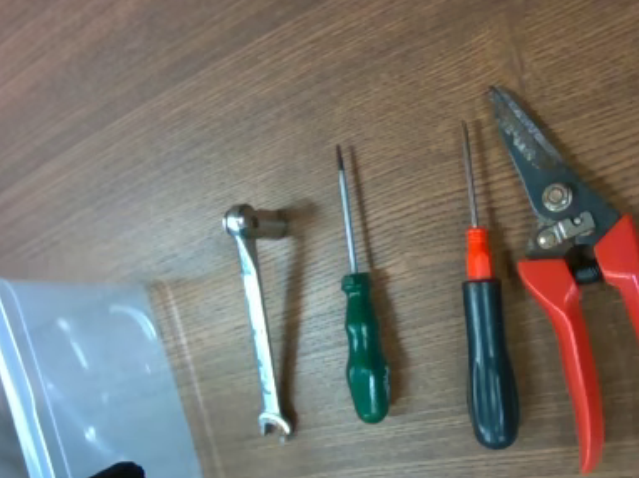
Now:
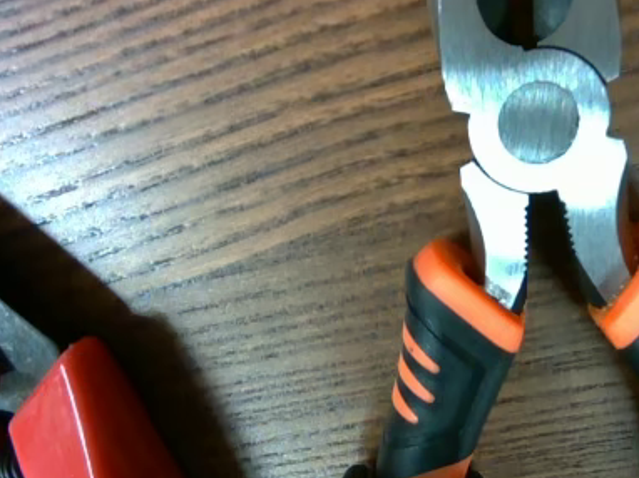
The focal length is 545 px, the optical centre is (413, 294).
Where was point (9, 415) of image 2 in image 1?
[592, 245]
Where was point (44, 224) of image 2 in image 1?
[603, 178]
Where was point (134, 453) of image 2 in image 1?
out of view
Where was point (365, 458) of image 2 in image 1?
out of view
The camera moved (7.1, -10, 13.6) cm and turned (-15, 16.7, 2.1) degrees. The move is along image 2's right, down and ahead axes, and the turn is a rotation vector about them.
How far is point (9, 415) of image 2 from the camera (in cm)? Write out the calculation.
In image 1: (592, 245)
Lens distortion: small
With the camera's turn undone = (592, 245) rotated by (15, -16.7, -2.1) degrees = (427, 96)
Shift in x = 427 - 9 = 418 px
Pixels from centre = 427 - 413 = 14 px
Depth = (focal length * move right - pixels from centre * move ahead) / shift = (545 * 7.1 - 14 * 13.6) / 418 = (3869.5 - 190.4) / 418 = 3679.1 / 418 = 8.8 cm
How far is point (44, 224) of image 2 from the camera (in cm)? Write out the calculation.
In image 1: (603, 178)
Lens distortion: small
With the camera's turn undone = (603, 178) rotated by (15, -16.7, -2.1) degrees = (439, 23)
Shift in x = 439 - 44 = 395 px
Pixels from centre = 439 - 413 = 26 px
Depth = (focal length * move right - pixels from centre * move ahead) / shift = (545 * 7.1 - 26 * 13.6) / 395 = (3869.5 - 353.6) / 395 = 3515.9 / 395 = 8.9 cm
